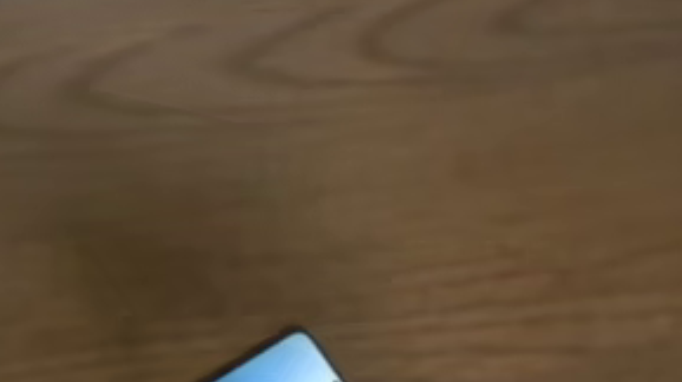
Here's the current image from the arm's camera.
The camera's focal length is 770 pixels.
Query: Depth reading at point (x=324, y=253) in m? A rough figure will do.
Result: Looks like 0.46 metres.
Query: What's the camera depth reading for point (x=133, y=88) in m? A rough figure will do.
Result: Approximately 0.50 metres.
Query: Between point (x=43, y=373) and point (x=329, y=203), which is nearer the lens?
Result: Point (x=43, y=373), it seems.
